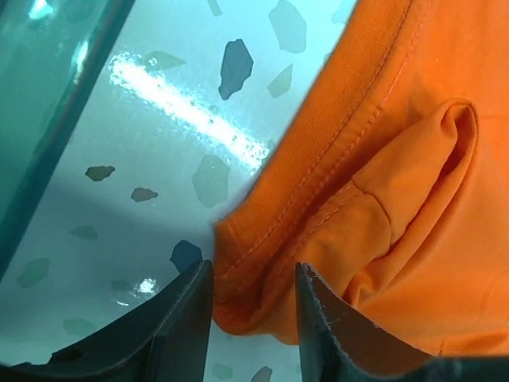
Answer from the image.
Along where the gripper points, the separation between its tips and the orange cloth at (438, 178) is 4.6 cm.
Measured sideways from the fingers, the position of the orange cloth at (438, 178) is 7.8 cm to the right.
